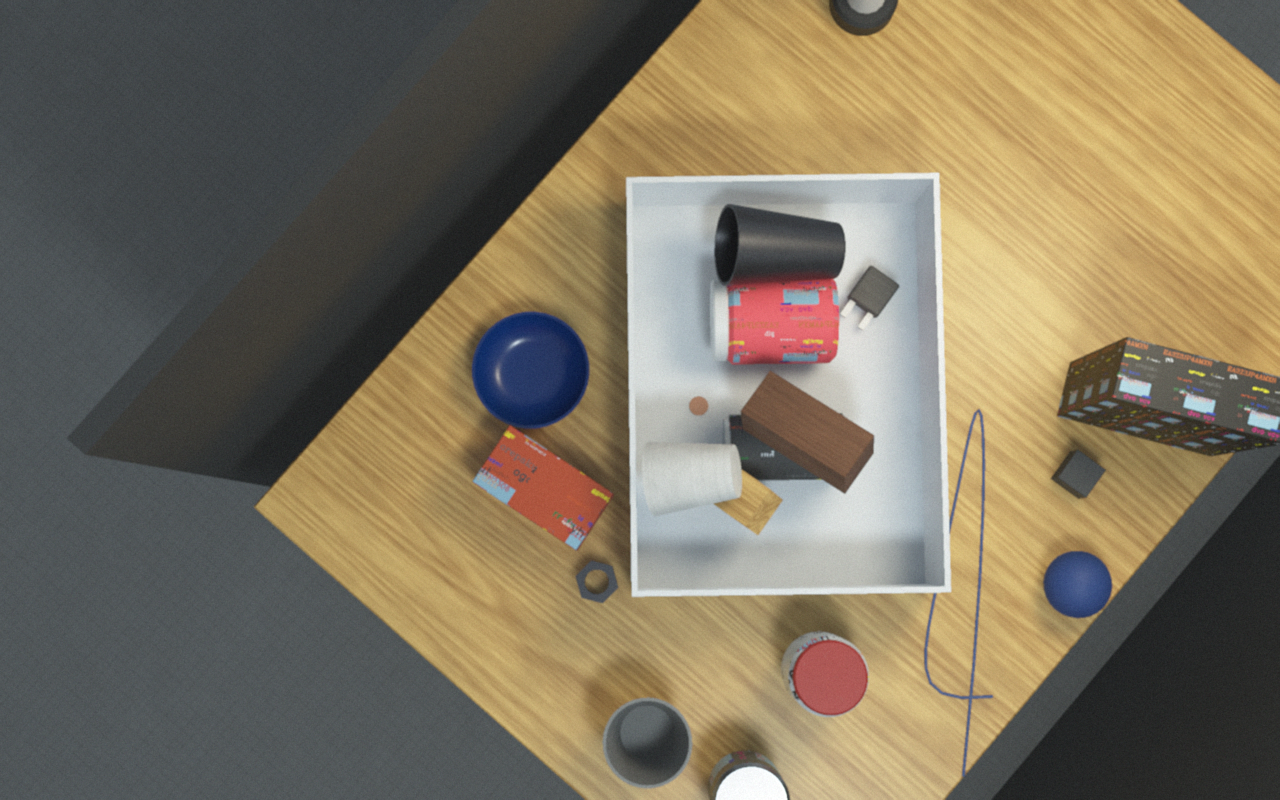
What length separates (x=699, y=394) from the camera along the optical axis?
70.36 inches

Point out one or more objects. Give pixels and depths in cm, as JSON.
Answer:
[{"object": "block", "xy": [807, 432], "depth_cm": 165.6}]

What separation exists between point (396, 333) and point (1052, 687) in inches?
46.07

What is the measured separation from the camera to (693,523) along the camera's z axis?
1776 millimetres

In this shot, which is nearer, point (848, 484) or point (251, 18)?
point (848, 484)

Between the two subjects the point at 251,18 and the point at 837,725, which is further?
the point at 251,18

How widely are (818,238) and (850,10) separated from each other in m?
0.266

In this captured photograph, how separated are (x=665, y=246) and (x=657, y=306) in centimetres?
6.3

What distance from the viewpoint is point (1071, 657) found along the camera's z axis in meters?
2.628

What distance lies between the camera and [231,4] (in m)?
2.716

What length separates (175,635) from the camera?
8.639 feet

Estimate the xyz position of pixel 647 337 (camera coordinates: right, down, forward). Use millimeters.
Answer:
(8, -64, 1792)

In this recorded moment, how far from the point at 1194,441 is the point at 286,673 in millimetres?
1457

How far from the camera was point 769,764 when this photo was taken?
5.535ft

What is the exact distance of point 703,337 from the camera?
1792 mm

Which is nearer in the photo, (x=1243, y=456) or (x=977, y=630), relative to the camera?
(x=977, y=630)

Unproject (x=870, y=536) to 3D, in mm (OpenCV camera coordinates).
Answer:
(233, 138, 1775)

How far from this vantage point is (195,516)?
2.648m
